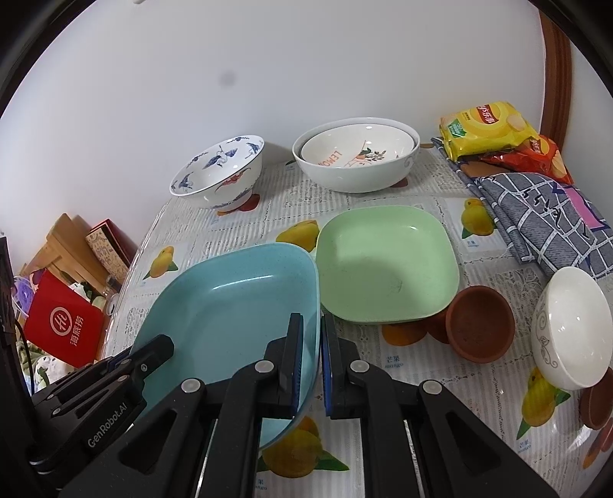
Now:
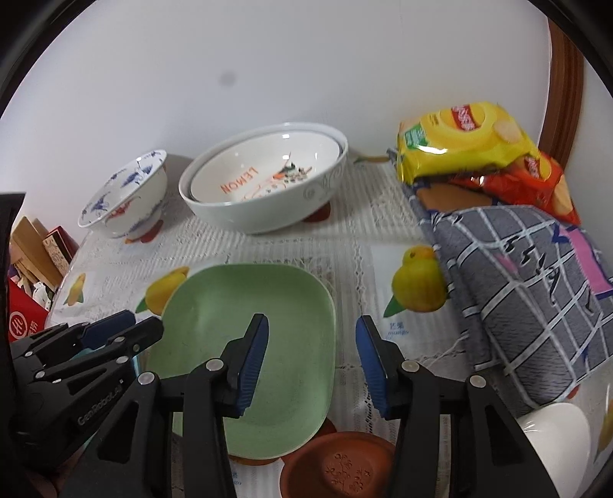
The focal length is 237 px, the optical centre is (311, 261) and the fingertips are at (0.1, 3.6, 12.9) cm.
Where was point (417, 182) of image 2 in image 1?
[459, 160]
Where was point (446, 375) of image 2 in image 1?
[506, 269]
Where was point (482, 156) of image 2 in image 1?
[501, 140]
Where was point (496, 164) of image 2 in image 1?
[510, 145]
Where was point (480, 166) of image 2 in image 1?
[500, 147]
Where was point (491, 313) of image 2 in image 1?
[523, 225]
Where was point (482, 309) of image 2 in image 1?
[518, 224]
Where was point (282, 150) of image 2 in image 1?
[363, 137]
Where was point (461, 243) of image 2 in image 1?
[498, 191]
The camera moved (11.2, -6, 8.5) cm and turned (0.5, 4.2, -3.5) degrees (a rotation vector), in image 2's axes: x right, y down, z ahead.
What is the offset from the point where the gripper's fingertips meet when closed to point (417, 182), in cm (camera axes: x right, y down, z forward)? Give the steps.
In image 1: (459, 160)
Lens distortion: too large to triangulate
Estimated depth ≈ 26.1 cm
Right of the camera ≈ 13.0 cm
Down from the camera ≈ -9.7 cm
From the fingertips = (right, down, depth) - fingertips = (13.0, -9.7, 26.1) - (0.1, 3.6, 12.9) = (12.9, -13.3, 13.2) cm
Would closing now pinch that exact spot? no
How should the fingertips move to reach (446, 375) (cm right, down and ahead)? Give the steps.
In image 1: (506, 269)
Lens distortion: too large to triangulate
Estimated depth ≈ 13.8 cm
Right of the camera ≈ 9.9 cm
Down from the camera ≈ 8.3 cm
From the fingertips = (right, down, depth) - fingertips = (9.9, 8.3, 13.8) - (0.1, 3.6, 12.9) = (9.8, 4.7, 0.9) cm
Would closing now pinch that exact spot? no
